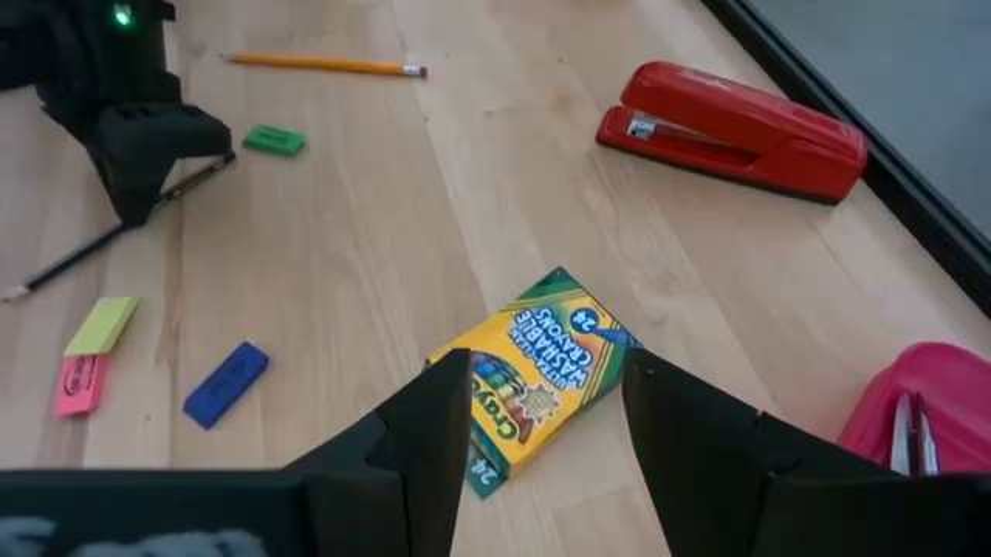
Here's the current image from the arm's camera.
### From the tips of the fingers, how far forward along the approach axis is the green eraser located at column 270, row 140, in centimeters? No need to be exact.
31 cm.

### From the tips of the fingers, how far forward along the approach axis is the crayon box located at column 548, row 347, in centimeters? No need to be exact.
15 cm.

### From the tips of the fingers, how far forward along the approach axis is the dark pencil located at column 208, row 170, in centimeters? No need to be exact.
29 cm.

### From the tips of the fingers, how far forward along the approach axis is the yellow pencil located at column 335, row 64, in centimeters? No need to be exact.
39 cm.

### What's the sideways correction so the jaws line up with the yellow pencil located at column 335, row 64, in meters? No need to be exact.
Left 0.16 m.

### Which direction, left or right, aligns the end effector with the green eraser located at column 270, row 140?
Left.

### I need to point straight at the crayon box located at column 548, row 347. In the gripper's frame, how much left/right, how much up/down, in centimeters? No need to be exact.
Right 2 cm / down 8 cm.

